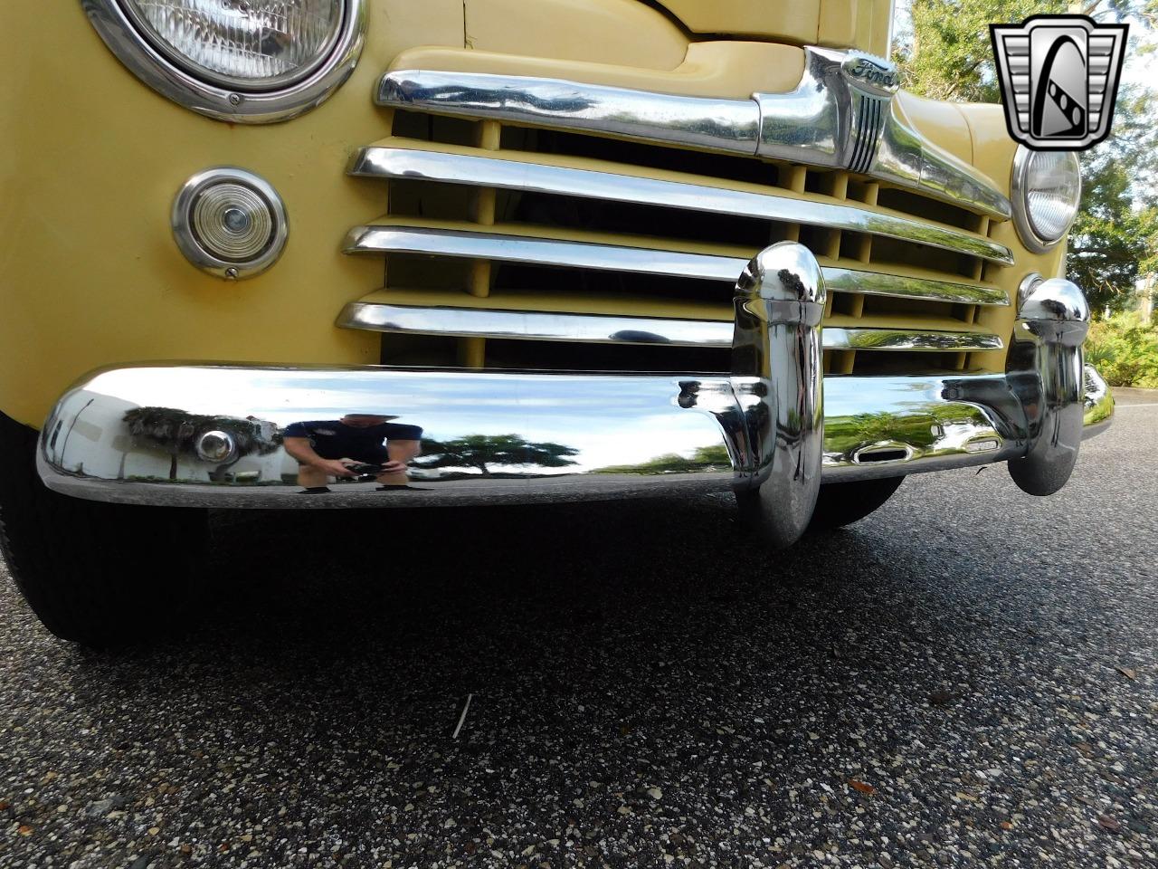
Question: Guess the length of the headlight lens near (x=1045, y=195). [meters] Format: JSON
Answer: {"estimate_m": 0.174}

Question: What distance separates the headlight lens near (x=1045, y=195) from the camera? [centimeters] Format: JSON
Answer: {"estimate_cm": 157.7}

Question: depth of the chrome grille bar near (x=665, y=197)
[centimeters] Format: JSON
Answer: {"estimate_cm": 116.3}

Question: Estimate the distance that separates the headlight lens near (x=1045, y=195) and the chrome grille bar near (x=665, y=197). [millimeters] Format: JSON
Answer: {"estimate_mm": 814}

